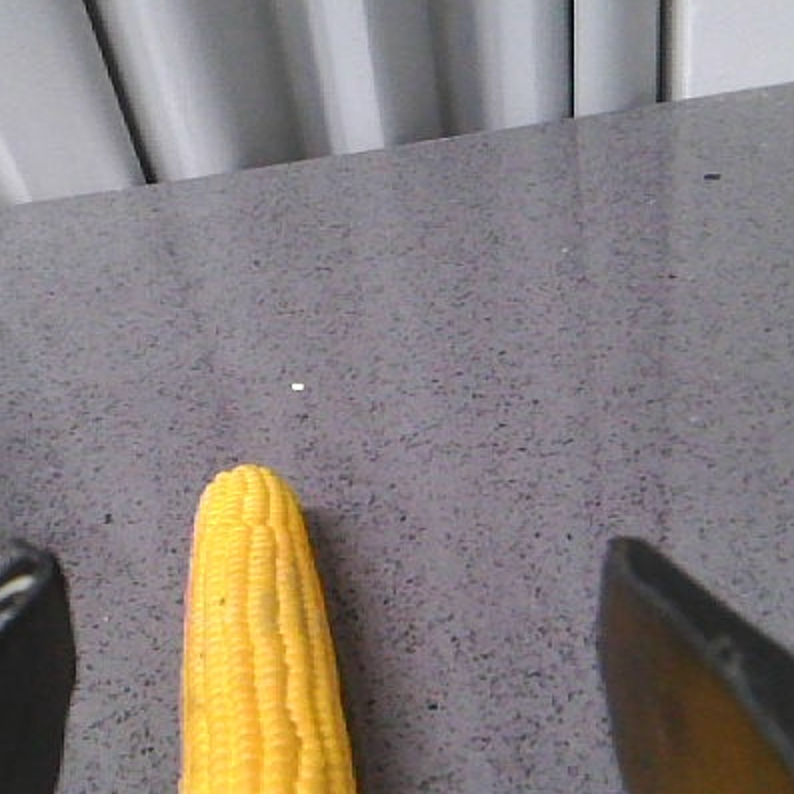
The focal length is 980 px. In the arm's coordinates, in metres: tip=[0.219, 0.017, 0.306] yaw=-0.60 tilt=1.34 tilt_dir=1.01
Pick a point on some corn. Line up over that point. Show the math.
Corn: pixel (269, 781)
Going straight down, the gripper lands: below the image
Gap right in the image ≈ -0.046 m
Gap up in the image ≈ 0.073 m
Image right, in the arm's axes = (cos(yaw), sin(yaw)) = (cos(-0.60), sin(-0.60)) = (0.825, -0.565)
Image up, in the arm's axes = (-sin(yaw), cos(yaw)) = (0.565, 0.825)
Move = gap right × image right + gap up × image up = -0.046 × (0.825, -0.565) + 0.073 × (0.565, 0.825) = (0.003, 0.086) m
Target = tip + move = (0.219, 0.017) + (0.003, 0.086) = (0.222, 0.103) m
Distance to move = √(0.003² + 0.086²) = 0.086 m
Lined up already (within 0.02 m)? 0.086 ≥ 0.02, so no
